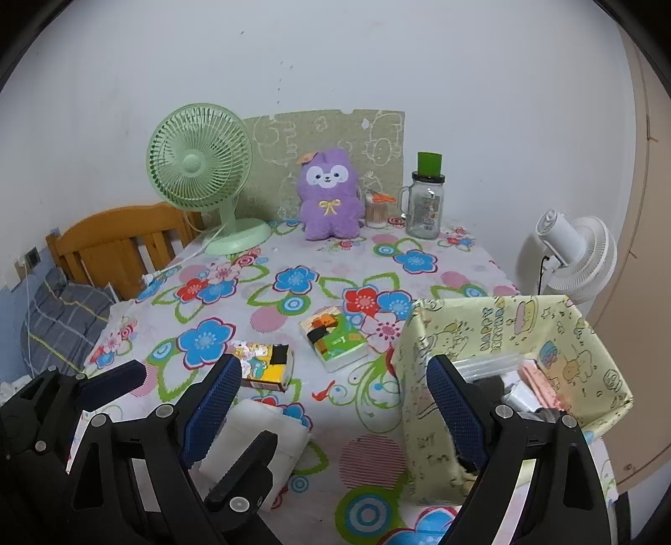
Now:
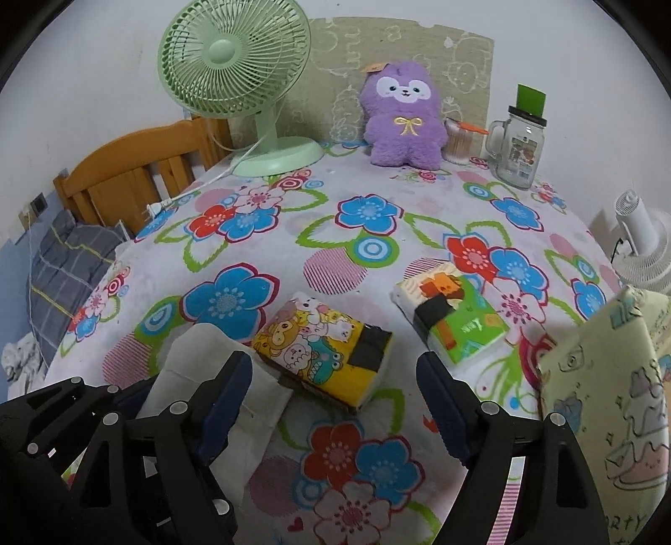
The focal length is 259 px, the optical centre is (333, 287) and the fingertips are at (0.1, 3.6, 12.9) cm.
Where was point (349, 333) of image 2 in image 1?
[266, 351]
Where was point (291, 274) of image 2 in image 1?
[242, 322]
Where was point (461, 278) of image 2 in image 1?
[339, 315]
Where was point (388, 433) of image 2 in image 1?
[291, 401]
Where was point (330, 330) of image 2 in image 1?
[256, 353]
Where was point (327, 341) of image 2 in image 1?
[256, 358]
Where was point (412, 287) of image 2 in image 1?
[307, 323]
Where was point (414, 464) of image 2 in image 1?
[306, 418]
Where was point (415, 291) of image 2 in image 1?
[308, 325]
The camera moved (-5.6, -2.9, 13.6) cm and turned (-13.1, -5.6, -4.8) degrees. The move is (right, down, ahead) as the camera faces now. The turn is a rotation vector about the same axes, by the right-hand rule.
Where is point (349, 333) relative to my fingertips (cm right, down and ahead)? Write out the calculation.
In image 1: (266, 351)
Lens distortion: too large to triangulate
Depth by eye ≈ 14.9 cm
Right of the camera = (x - centre x) · depth / focal length = (349 - 333) · 14.9 / 259 = 0.9 cm
Down from the camera = (y - centre y) · depth / focal length = (333 - 287) · 14.9 / 259 = 2.6 cm
Offset = (right, down, depth) - fingertips = (0.9, 2.6, 14.9) - (0.1, 3.6, 12.9) = (0.8, -1.0, 2.0) cm
Would closing now pinch that exact spot? no
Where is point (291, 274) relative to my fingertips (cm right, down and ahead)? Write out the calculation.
In image 1: (242, 322)
Lens distortion: too large to triangulate
Depth by eye ≈ 21.9 cm
Right of the camera = (x - centre x) · depth / focal length = (291 - 333) · 21.9 / 259 = -3.6 cm
Down from the camera = (y - centre y) · depth / focal length = (274 - 287) · 21.9 / 259 = -1.1 cm
Offset = (right, down, depth) - fingertips = (-3.6, -1.1, 21.9) - (0.1, 3.6, 12.9) = (-3.7, -4.7, 9.0) cm
Would closing now pinch that exact spot? no
